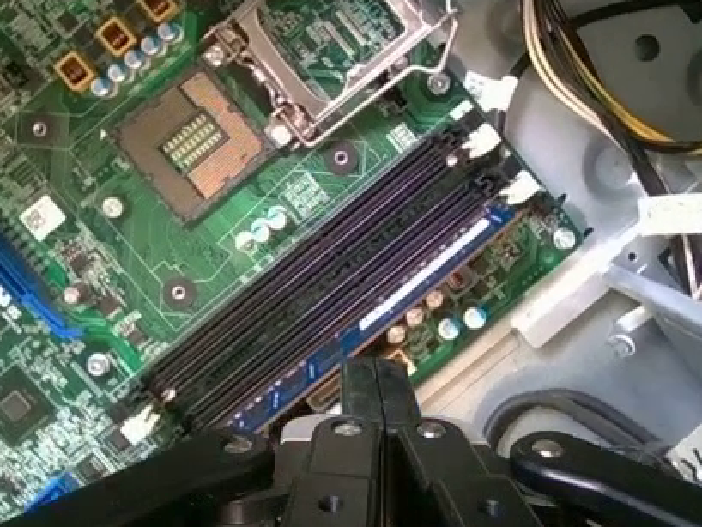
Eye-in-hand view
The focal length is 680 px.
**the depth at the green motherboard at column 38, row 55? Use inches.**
Roughly 9.2in.

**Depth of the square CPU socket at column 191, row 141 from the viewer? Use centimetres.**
Roughly 23.7cm.

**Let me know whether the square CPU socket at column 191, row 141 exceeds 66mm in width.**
No.

